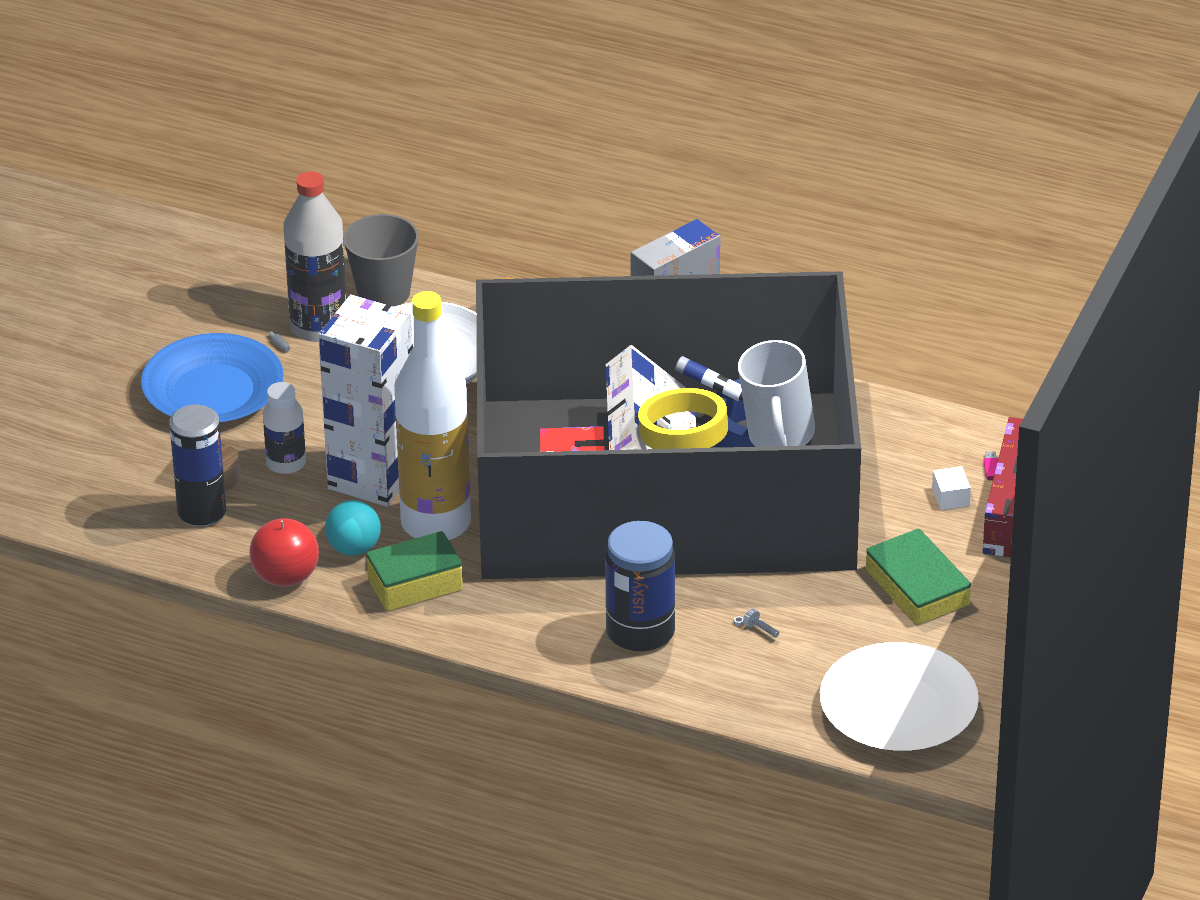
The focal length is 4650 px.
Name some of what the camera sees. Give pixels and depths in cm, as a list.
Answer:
- bottle (313,258): 518.0 cm

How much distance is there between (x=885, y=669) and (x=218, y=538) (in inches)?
29.17

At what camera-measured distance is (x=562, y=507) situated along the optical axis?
16.025 feet

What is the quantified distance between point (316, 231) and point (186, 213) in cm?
32.9

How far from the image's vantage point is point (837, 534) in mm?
4918

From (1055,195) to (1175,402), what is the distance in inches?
64.62

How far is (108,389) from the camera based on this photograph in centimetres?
519.6

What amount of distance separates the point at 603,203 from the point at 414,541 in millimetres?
1665

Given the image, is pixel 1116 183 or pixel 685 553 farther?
pixel 1116 183

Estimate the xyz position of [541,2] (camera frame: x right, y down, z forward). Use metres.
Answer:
(-0.087, -0.665, 6.905)

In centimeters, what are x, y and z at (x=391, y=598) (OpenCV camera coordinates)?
(-22.0, 15.6, 489.8)

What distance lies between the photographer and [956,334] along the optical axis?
6.294 meters

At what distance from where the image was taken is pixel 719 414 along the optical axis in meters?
4.950

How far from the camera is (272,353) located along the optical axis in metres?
5.209

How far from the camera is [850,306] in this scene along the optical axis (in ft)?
20.809

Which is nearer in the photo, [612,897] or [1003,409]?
[612,897]

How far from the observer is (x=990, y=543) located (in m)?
4.958

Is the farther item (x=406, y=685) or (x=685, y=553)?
(x=406, y=685)
